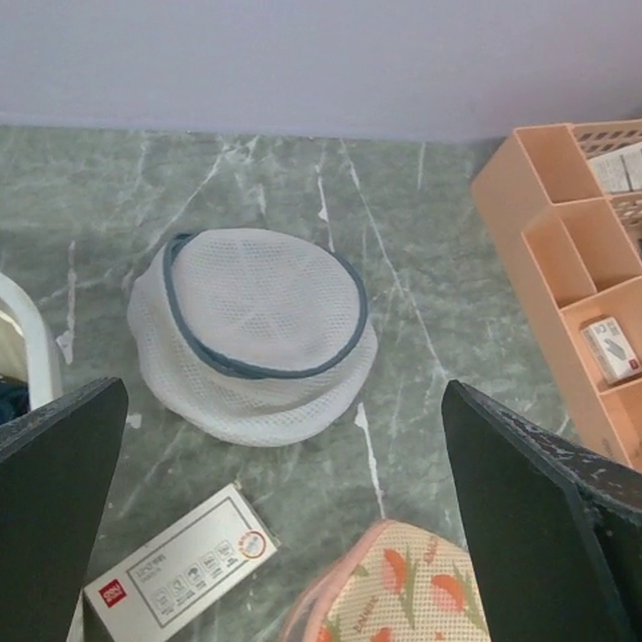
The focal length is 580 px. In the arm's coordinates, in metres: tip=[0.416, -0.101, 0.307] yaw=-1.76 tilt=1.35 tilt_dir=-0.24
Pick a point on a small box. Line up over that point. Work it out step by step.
Small box: at (167, 582)
Where the gripper would land: (204, 519)
Gap right in the picture ≈ -0.020 m
Gap up in the picture ≈ -0.038 m
Picture right, in the arm's axes = (cos(yaw), sin(yaw)) = (cos(-1.76), sin(-1.76)) = (-0.188, -0.982)
Picture up, in the arm's axes = (-sin(yaw), cos(yaw)) = (0.982, -0.188)
Move = gap right × picture right + gap up × picture up = -0.020 × (-0.188, -0.982) + (-0.038) × (0.982, -0.188) = (-0.034, 0.027) m
Goal = tip + move = (0.416, -0.101) + (-0.034, 0.027) = (0.382, -0.074) m
Distance to move = √((-0.034)² + 0.027²) = 0.043 m
Lined up already (within 0.02 m)? 0.043 ≥ 0.02, so no
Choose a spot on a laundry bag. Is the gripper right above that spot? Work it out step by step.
Laundry bag: at (246, 313)
Where the gripper would land: (204, 519)
Gap right in the picture ≈ 0.017 m
Gap up in the picture ≈ 0.150 m
Picture right, in the arm's axes = (cos(yaw), sin(yaw)) = (cos(-1.76), sin(-1.76)) = (-0.188, -0.982)
Picture up, in the arm's axes = (-sin(yaw), cos(yaw)) = (0.982, -0.188)
Move = gap right × picture right + gap up × picture up = 0.017 × (-0.188, -0.982) + 0.150 × (0.982, -0.188) = (0.144, -0.045) m
Goal = tip + move = (0.416, -0.101) + (0.144, -0.045) = (0.560, -0.146) m
Distance to move = √(0.144² + (-0.045)²) = 0.151 m
Lined up (within 0.02 m)? 0.151 ≥ 0.02, so no
